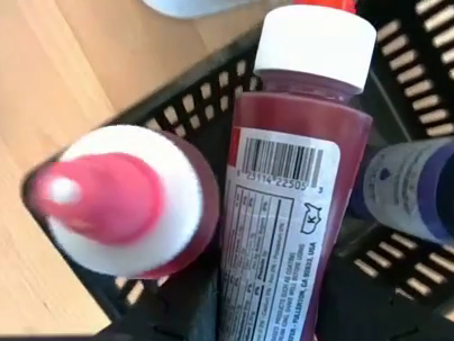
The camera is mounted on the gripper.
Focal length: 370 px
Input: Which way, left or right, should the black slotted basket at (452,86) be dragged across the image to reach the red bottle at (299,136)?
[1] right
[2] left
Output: 2
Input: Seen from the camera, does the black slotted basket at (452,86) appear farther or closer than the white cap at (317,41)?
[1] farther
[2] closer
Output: 1
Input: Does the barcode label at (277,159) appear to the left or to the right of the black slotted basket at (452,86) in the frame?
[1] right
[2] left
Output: 2
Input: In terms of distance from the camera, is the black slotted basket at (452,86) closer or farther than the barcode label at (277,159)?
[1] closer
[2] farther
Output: 2
